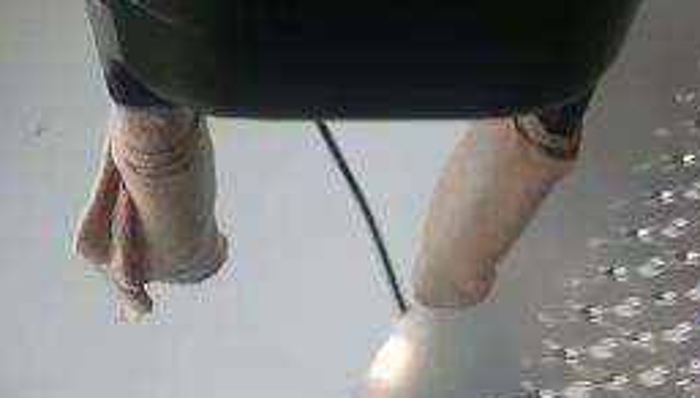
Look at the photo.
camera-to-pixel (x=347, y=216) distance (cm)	115.8
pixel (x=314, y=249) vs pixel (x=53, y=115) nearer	pixel (x=314, y=249)
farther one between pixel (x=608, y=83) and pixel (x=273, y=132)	pixel (x=273, y=132)
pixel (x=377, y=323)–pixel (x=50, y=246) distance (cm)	51.4
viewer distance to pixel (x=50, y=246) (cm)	122.1
